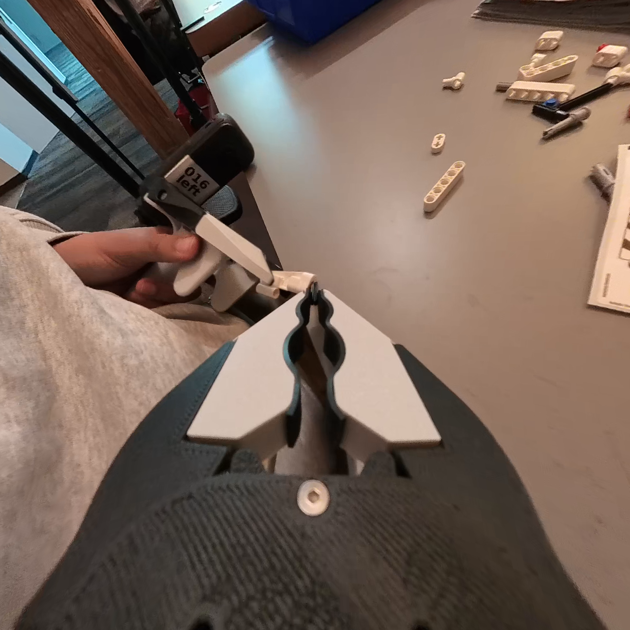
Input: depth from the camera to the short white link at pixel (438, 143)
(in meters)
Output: about 0.194 m
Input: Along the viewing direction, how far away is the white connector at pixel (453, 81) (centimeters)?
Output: about 21.6 cm
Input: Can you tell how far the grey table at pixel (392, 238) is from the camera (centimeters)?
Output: about 17.5 cm
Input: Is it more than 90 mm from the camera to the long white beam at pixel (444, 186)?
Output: yes
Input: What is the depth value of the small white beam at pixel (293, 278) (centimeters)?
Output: about 16.9 cm
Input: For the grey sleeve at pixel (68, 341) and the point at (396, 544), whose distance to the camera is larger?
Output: the grey sleeve at pixel (68, 341)
